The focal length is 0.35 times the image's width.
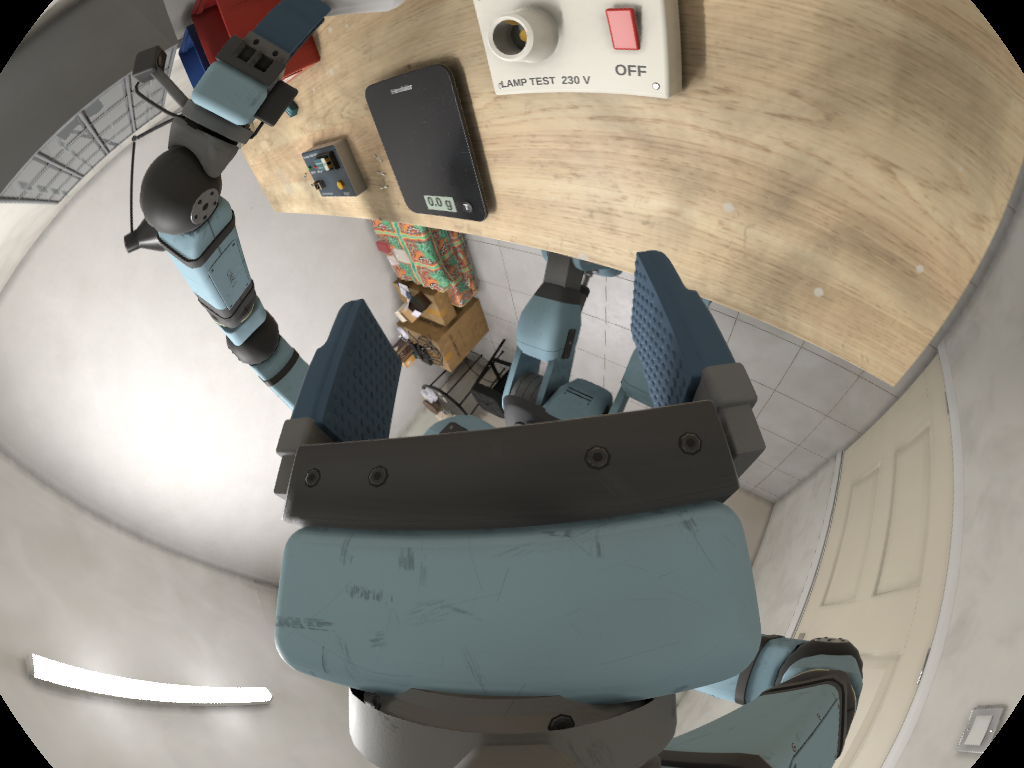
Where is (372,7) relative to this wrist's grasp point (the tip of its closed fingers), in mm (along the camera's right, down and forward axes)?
(-110, -279, 32)

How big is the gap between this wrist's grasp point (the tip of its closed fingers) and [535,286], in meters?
1.850

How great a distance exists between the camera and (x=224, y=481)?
160.5 cm

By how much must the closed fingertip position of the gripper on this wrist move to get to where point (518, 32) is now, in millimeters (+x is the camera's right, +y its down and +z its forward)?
(8, -251, 60)

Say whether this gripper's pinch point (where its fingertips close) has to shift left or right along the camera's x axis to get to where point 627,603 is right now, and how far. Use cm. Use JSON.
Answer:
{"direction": "right", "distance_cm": 2.1}

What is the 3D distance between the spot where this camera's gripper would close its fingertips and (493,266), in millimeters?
1964

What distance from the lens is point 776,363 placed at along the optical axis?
125.6cm

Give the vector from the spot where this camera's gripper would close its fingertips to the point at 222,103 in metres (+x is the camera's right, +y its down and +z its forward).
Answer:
(-0.192, -0.163, 0.004)

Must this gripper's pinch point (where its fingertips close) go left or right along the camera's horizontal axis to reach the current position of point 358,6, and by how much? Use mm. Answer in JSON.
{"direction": "left", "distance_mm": 119}

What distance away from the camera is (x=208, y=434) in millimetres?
1454

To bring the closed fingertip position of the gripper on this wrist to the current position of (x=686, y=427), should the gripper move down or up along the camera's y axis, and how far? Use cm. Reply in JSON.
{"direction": "down", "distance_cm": 3.5}

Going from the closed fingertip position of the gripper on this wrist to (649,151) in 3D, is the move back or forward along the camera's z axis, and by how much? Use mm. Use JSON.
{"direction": "forward", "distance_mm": 134}

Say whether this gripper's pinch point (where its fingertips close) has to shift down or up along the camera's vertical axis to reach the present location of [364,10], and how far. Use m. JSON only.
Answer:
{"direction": "up", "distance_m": 0.279}

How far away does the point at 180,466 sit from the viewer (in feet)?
4.369

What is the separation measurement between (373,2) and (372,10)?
0.043 feet

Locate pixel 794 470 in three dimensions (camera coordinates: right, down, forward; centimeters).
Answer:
(163.6, 50.1, 160.1)

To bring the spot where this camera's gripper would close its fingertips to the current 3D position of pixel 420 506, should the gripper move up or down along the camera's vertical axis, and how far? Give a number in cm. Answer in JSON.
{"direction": "down", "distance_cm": 4.9}

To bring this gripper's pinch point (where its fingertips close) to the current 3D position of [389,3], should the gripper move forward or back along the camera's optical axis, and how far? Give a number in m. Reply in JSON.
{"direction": "forward", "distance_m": 0.034}

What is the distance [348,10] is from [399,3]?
44 mm
